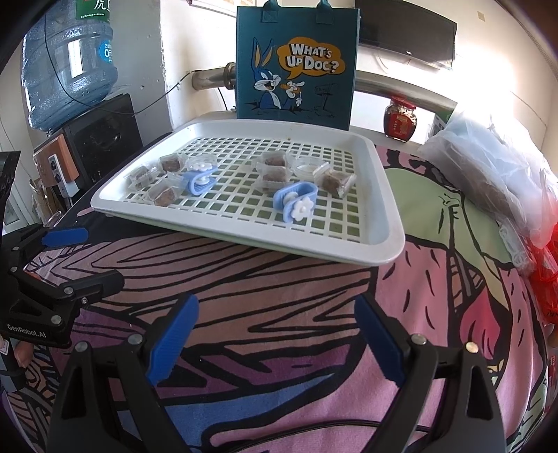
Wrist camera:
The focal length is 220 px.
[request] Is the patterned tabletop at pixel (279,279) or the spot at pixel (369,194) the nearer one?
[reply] patterned tabletop at pixel (279,279)
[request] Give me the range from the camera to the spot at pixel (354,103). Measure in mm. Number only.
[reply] 1230
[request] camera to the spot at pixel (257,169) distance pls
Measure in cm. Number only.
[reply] 21.8
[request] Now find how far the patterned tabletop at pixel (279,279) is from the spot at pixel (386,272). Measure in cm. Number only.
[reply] 8.8
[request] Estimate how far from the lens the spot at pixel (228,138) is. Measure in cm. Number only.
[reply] 32.5
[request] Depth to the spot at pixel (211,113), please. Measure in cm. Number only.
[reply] 50.8
